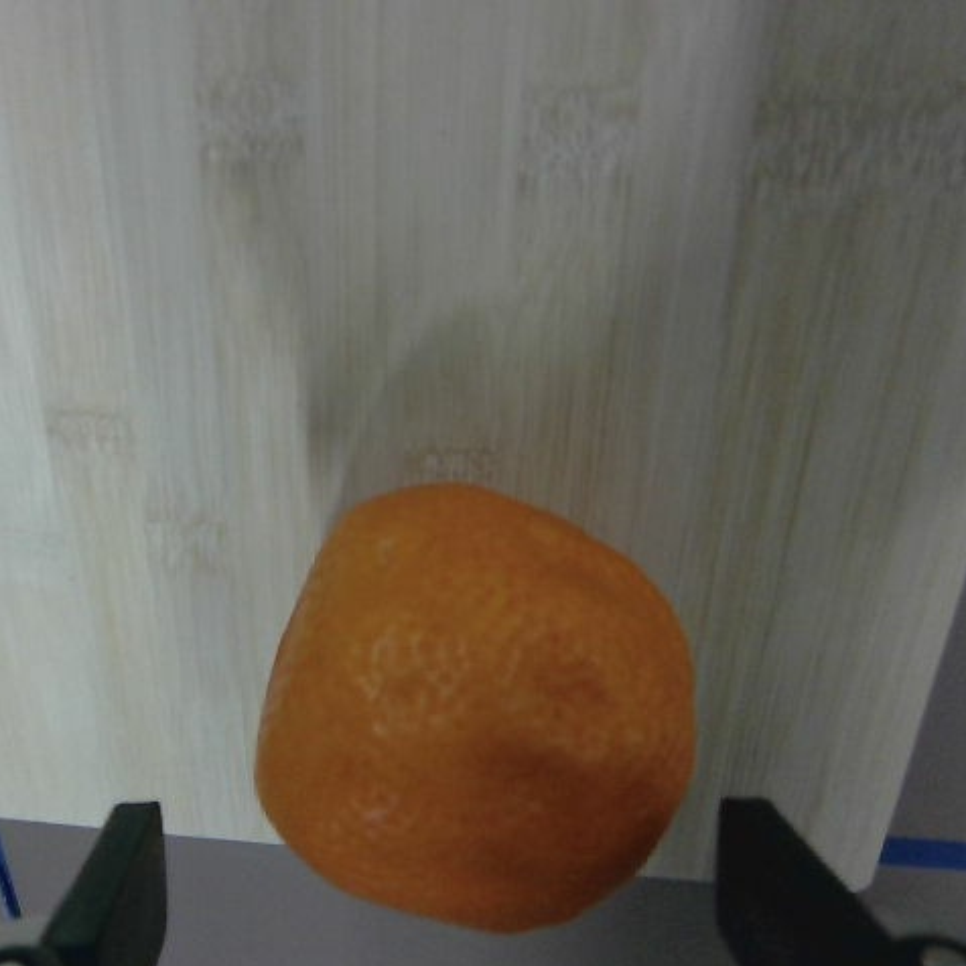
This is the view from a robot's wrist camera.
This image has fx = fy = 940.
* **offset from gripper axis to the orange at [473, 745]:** Right by 4 millimeters, up by 23 millimeters.
